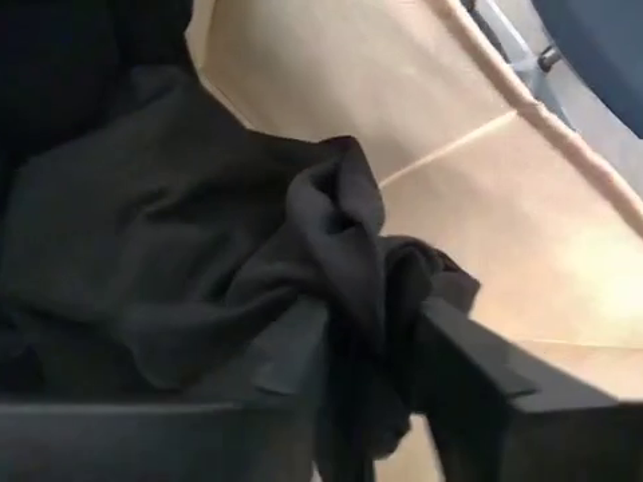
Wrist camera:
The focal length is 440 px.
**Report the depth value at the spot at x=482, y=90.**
In this image, the depth of the spot at x=482, y=90 is roughly 16.2 cm.

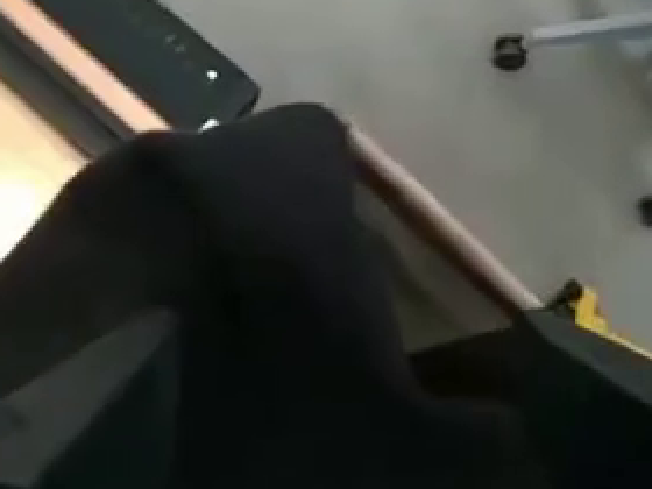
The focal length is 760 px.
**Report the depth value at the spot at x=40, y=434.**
In this image, the depth of the spot at x=40, y=434 is roughly 6.7 cm.

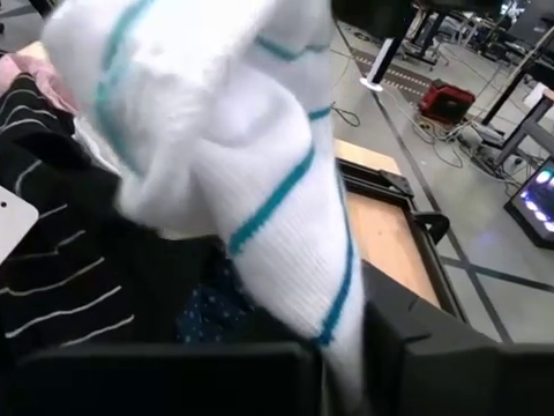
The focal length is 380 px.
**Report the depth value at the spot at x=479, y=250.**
In this image, the depth of the spot at x=479, y=250 is roughly 234.9 cm.

